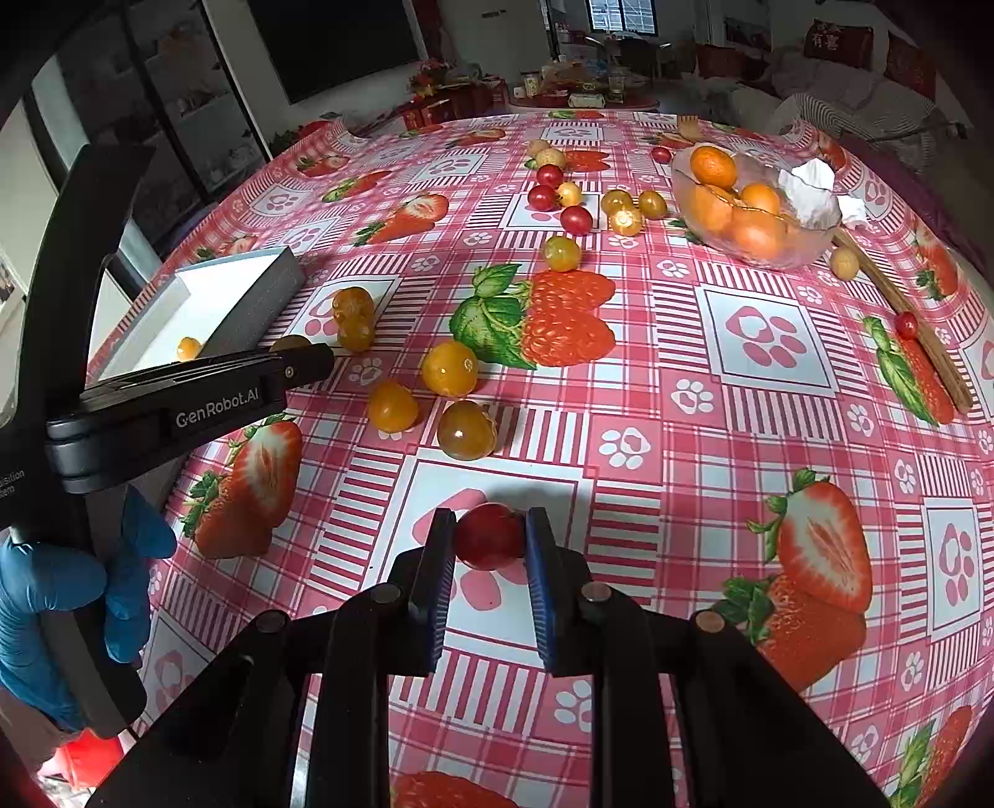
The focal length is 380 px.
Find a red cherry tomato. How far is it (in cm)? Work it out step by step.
Pixel: (488, 531)
Edge pixels: (489, 503), (489, 569)
Span in the image = 569 − 503 = 66 px
Real span ≈ 2.2 cm
Distance = focal length × real span / span in the image = 380 × 2.2 / 66 = 12.7 cm
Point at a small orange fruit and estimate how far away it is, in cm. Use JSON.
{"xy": [712, 166], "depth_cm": 18.1}
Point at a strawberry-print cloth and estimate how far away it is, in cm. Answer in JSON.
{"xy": [740, 377], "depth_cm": 14.6}
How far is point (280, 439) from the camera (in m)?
0.176
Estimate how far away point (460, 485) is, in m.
0.145
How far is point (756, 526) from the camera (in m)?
0.111
